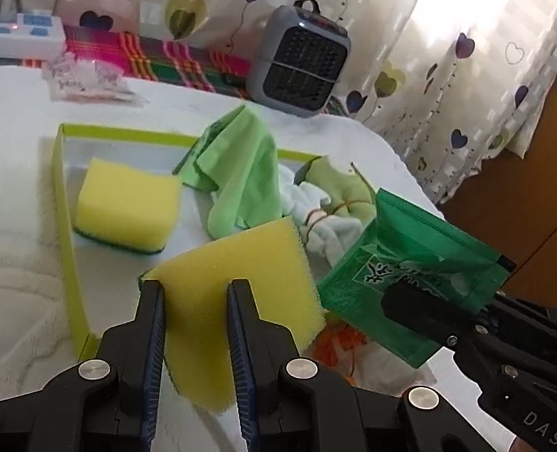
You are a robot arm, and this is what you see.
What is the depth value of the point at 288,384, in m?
about 0.08 m

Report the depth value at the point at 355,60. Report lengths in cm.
about 65 cm

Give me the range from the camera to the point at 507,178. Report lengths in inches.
about 39 in

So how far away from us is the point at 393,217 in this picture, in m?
about 0.17 m

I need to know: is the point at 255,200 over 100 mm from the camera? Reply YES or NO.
YES

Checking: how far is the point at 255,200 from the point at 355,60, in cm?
about 48 cm

